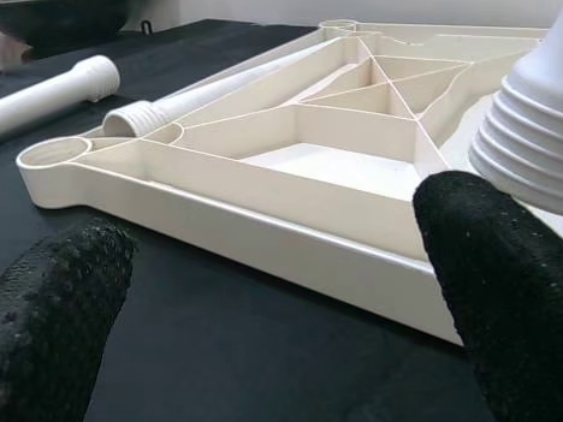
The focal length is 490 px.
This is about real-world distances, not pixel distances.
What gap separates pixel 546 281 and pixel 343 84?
0.426 m

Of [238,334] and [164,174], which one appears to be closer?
[238,334]

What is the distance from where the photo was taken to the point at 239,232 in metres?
0.274

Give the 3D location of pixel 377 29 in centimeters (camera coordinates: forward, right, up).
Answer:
(66.7, 13.0, 25.0)

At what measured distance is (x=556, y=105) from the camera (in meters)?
0.152

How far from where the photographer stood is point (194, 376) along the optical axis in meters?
0.215

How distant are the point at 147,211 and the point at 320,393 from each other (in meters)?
0.166

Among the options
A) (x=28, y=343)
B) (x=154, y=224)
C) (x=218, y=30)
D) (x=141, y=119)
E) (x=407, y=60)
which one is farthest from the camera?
(x=218, y=30)

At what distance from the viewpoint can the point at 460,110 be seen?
43.8 cm

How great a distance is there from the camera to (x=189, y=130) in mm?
371

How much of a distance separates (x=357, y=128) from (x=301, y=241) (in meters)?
0.165

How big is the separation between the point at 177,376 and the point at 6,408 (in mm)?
166

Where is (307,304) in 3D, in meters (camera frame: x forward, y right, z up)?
(0.253, 0.013, -0.048)

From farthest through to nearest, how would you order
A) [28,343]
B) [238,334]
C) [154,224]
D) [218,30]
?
[218,30] > [154,224] > [238,334] > [28,343]

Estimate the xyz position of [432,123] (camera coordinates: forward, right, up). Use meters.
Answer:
(0.382, 0.116, 0.068)

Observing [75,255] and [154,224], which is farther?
[154,224]

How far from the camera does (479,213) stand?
8.3cm

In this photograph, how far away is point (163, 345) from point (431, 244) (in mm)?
169

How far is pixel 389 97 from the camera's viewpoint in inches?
17.10

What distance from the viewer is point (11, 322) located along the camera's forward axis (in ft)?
0.205

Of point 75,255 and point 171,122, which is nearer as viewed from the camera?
point 75,255

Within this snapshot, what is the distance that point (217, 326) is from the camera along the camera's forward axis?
24.2cm

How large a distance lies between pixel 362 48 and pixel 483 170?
444mm
